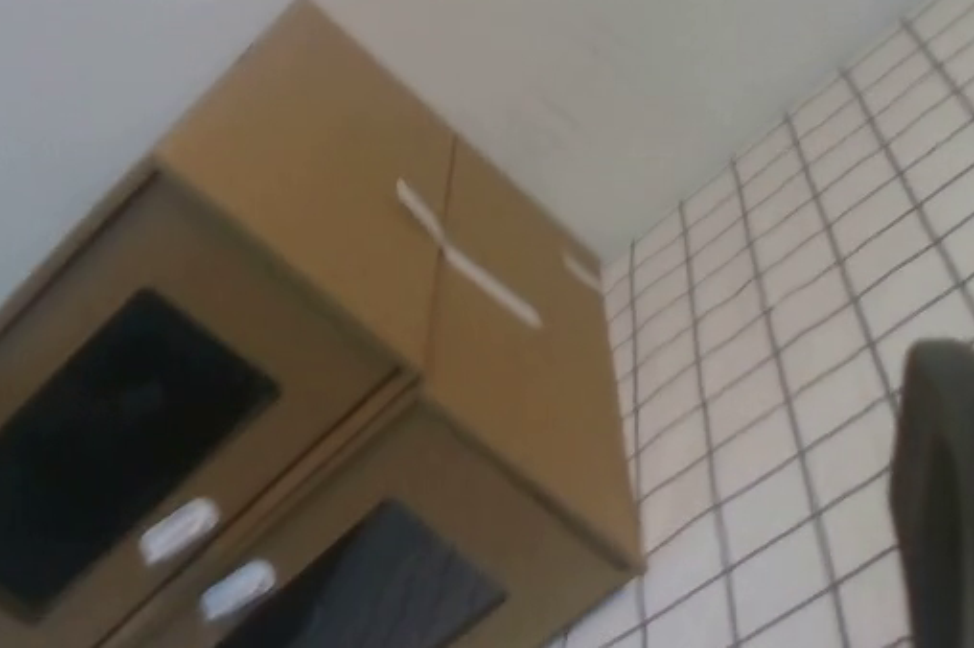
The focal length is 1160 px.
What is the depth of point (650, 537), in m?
0.533
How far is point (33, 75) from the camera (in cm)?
74.5
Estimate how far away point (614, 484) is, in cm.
55.7
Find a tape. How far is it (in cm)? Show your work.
Location: (409, 198)
Opposite edges: (397, 194), (536, 329)
Size in the image = √((536 − 397)² + (329 − 194)²) = 194 px
True size ≈ 10.5 cm
Distance = focal length × true size / size in the image = 1160 × 10.5 / 194 = 62.8 cm
